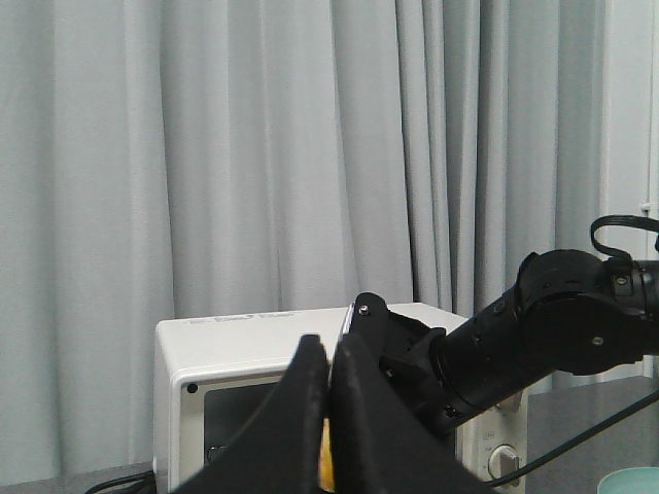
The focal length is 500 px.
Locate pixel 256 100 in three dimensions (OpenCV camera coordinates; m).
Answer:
(-0.112, -0.189, 0.771)

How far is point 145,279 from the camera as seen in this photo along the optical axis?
668mm

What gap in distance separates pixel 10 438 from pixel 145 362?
0.578ft

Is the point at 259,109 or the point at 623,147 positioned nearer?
the point at 259,109

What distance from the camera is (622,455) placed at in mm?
700

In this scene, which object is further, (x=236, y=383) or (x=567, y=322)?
(x=236, y=383)

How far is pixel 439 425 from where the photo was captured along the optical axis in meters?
0.362

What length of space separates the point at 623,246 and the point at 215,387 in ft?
3.023

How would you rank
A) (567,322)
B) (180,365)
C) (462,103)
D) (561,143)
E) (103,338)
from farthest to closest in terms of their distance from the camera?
1. (561,143)
2. (462,103)
3. (103,338)
4. (180,365)
5. (567,322)

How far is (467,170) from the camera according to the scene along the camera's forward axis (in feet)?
2.959

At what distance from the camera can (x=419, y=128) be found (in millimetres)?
852

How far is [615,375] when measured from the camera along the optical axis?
1029 mm

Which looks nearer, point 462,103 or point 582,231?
point 462,103

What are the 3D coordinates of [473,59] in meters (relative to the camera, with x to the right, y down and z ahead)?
(0.249, -0.288, 0.885)

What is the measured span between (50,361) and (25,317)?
0.068m

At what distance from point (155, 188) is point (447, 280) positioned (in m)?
0.509

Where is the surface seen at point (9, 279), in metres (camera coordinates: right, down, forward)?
(-0.391, 0.067, 0.621)

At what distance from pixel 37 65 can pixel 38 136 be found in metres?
0.090

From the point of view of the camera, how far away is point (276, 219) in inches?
30.99

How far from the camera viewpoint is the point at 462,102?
0.891 meters

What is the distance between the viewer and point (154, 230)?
0.676m

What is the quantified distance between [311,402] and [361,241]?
29.97 inches

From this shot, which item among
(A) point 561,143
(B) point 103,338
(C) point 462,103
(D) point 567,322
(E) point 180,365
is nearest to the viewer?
(D) point 567,322
